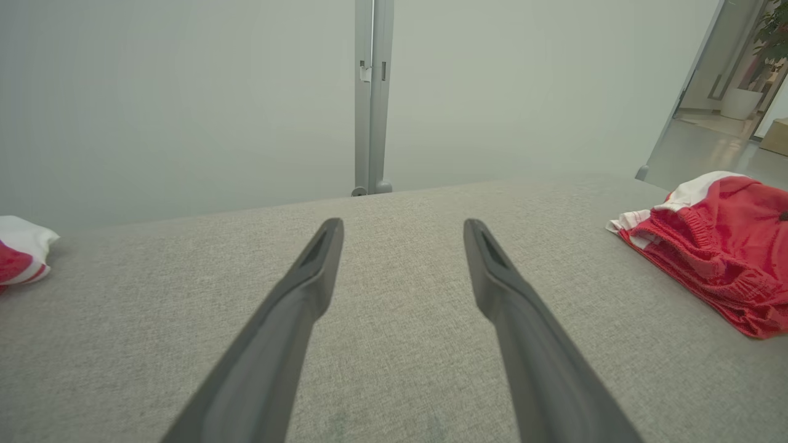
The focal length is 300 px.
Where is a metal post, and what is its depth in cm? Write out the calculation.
Position in the image: (364, 91)
Opposite edges: (354, 98), (388, 98)
Span in the image = 388 - 354 = 34 px
True span ≈ 6.5 cm
Depth = focal length * true span / span in the image = 300 * 6.5 / 34 = 57.4 cm
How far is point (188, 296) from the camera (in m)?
0.206
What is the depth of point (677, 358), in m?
0.193
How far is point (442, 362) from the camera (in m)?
0.182
